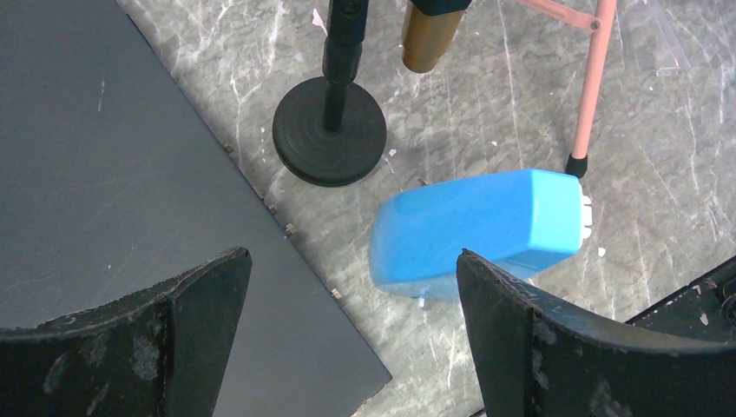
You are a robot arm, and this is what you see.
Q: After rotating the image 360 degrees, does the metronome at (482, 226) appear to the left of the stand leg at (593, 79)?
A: yes
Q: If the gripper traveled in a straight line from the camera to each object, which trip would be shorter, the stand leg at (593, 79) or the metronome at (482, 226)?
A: the metronome
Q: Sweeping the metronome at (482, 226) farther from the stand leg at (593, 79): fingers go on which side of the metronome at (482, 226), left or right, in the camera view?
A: right
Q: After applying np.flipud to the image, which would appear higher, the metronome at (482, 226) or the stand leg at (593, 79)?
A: the metronome
